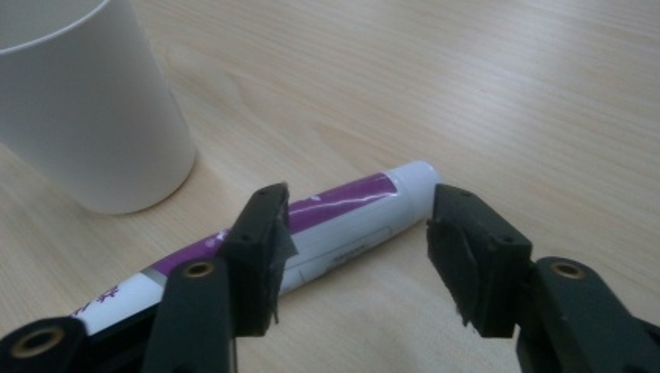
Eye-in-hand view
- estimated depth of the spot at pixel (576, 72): 236 mm.
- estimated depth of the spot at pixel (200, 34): 276 mm.
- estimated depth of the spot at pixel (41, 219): 180 mm.
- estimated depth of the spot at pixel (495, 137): 205 mm.
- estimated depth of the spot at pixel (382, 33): 270 mm.
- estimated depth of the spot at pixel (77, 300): 155 mm.
